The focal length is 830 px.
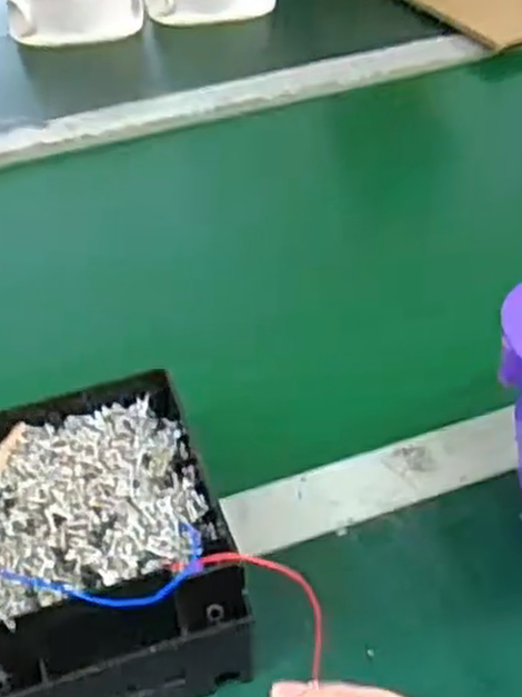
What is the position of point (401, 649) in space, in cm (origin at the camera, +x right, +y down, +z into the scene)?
(6.5, 14.0, 38.2)

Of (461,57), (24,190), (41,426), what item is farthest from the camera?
(24,190)

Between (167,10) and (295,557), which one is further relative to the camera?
(167,10)

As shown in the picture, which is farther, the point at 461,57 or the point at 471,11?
the point at 471,11

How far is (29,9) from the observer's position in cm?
84.8

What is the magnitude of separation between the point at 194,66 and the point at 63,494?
68.3 cm

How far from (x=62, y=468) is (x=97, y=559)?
50mm

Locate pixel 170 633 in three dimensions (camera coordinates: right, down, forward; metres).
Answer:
(-0.039, 0.121, 0.350)

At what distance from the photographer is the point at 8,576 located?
13.71 inches

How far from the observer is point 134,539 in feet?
1.163

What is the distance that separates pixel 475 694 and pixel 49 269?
710 millimetres

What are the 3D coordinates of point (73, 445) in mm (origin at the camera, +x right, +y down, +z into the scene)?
(-87, 45, 386)

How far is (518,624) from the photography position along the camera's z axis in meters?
0.391

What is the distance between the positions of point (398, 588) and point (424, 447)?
0.091 metres

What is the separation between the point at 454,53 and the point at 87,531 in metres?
0.631

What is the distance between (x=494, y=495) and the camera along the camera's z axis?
442 millimetres

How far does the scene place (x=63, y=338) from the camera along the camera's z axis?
0.957 meters

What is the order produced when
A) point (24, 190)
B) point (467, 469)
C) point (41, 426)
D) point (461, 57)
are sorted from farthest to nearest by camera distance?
point (24, 190)
point (461, 57)
point (467, 469)
point (41, 426)

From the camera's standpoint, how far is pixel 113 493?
1.209ft

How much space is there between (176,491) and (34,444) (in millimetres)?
75

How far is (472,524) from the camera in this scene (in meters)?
0.432

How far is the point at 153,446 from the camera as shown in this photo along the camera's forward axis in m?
0.393

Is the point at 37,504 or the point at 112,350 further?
the point at 112,350
